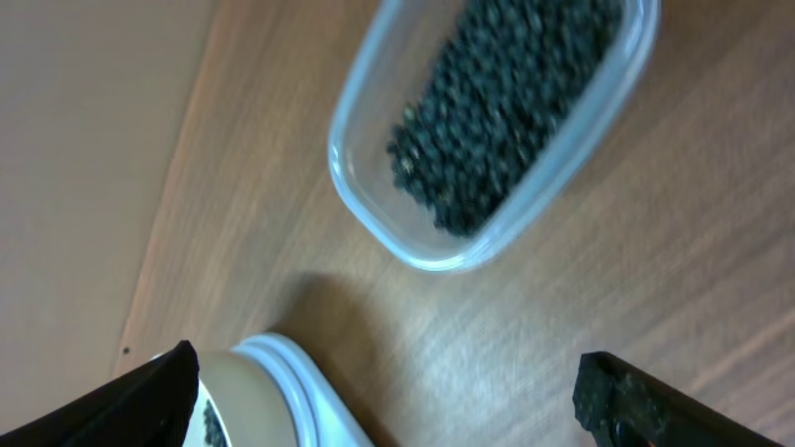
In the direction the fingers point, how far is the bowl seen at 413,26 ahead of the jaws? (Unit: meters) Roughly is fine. 0.16 m
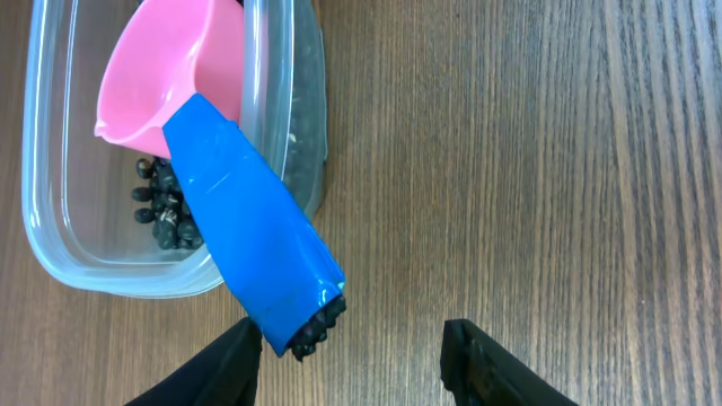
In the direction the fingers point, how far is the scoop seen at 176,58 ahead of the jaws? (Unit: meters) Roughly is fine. 0.09 m
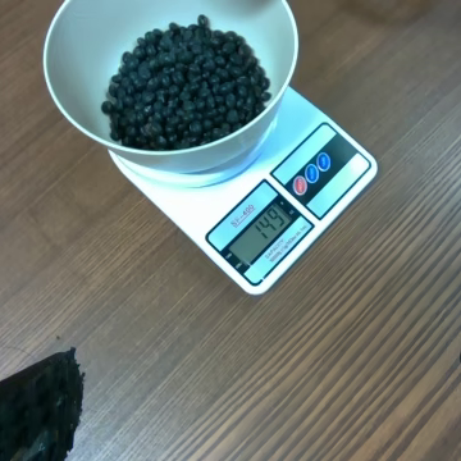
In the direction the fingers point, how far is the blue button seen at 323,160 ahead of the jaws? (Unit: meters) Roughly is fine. 0.26 m
